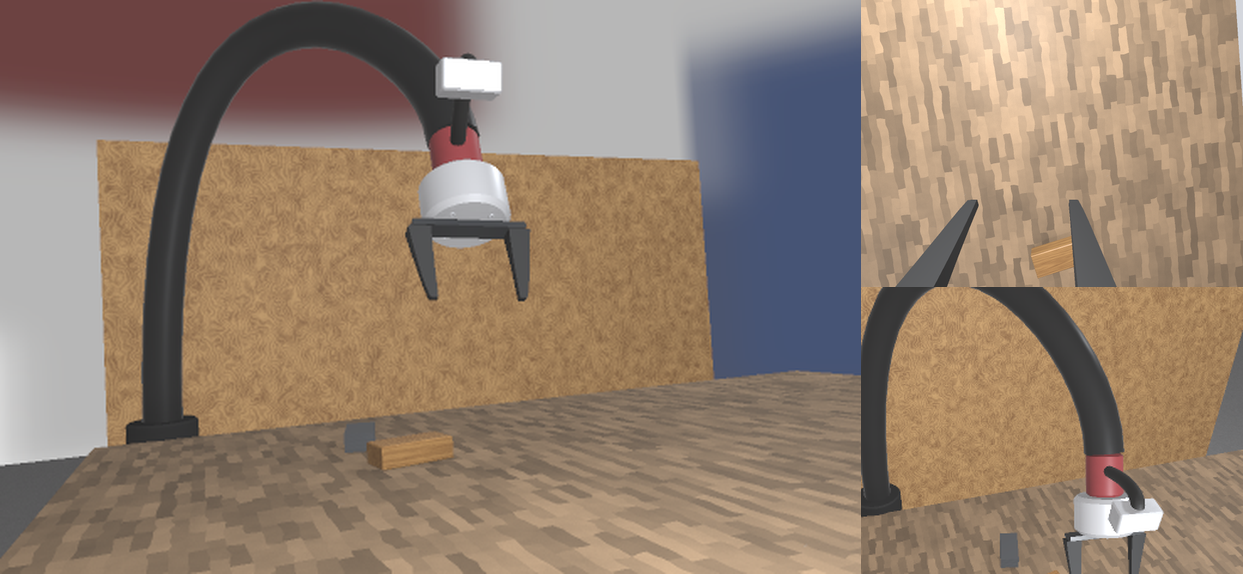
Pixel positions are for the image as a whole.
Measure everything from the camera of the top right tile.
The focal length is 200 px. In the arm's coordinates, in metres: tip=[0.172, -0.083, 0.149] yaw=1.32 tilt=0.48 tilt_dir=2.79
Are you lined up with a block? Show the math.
Block: at (1052, 257)
Where the gripper would land: (1033, 167)
Error right in the picture ≈ 0.029 m
Error up in the picture ≈ -0.128 m
Picture right, in the arm's axes = (cos(yaw), sin(yaw)) = (cos(1.32), sin(1.32)) = (0.248, 0.969)
Picture up, in the arm's axes = (-sin(yaw), cos(yaw)) = (-0.969, 0.248)
Move = error right × picture right + error up × picture up = 0.029 × (0.248, 0.969) + (-0.128) × (-0.969, 0.248) = (0.131, -0.004) m
New position = tip + move = (0.172, -0.083) + (0.131, -0.004) = (0.303, -0.087) m
Length of the move = √(0.131² + (-0.004)²) = 0.131 m
Lined up (within 0.02 m)? 0.131 ≥ 0.02, so no
